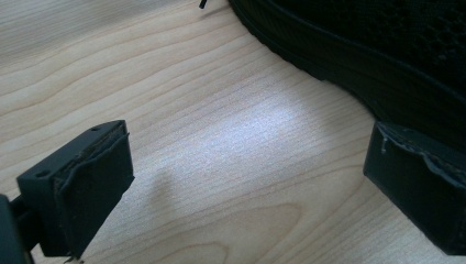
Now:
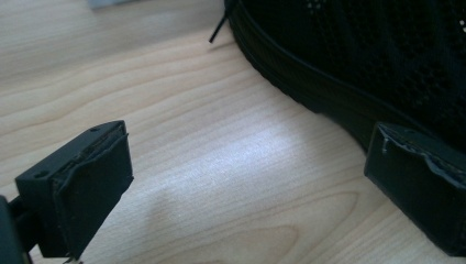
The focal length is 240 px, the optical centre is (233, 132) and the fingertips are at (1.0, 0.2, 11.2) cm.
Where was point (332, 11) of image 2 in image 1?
out of view
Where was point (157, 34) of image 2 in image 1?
[144, 3]
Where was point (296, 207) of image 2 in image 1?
[298, 183]
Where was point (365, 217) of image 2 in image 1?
[375, 191]
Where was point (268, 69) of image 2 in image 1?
[266, 34]
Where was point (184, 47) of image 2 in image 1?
[173, 16]
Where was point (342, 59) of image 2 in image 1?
[348, 14]
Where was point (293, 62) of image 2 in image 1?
[293, 22]
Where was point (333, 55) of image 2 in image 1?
[338, 10]
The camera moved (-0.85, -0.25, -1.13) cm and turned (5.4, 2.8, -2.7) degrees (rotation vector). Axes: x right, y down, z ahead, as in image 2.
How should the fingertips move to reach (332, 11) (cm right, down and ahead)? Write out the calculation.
Match in image 1: out of view, so can't triangulate
Depth ≈ 11.6 cm
Right of the camera = (x - centre x) * depth / focal length = (332 - 233) * 11.6 / 240 = 4.8 cm
Down from the camera = (y - centre y) * depth / focal length = (11 - 132) * 11.6 / 240 = -5.8 cm
Offset = (right, down, depth) - fingertips = (4.8, -5.8, 11.6) - (1.0, 0.2, 11.2) = (3.8, -6.0, 0.4) cm
Between the fingers? no
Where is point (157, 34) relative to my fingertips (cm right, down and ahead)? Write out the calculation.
Match in image 1: (144, 3)
Lens distortion: small
Corrected for the turn = (144, 3) rotated by (-5.4, -2.8, 2.7) degrees = (140, 25)
Disparity in x = 140 - 157 = -17 px
Pixels from centre = 140 - 233 = -93 px
Depth = (focal length * move right - pixels from centre * move ahead) / disparity = (240 * (-0.85) - (-93) * (-1.13)) / (-17) = (-204 - 105.09) / (-17) = -309.09 / (-17) = 18.2 cm
Right of the camera = (x - centre x) * depth / focal length = (157 - 233) * 18.2 / 240 = -5.8 cm
Down from the camera = (y - centre y) * depth / focal length = (34 - 132) * 18.2 / 240 = -7.4 cm
Offset = (right, down, depth) - fingertips = (-5.8, -7.4, 18.2) - (1.0, 0.2, 11.2) = (-6.8, -7.6, 7.0) cm
Between the fingers? no
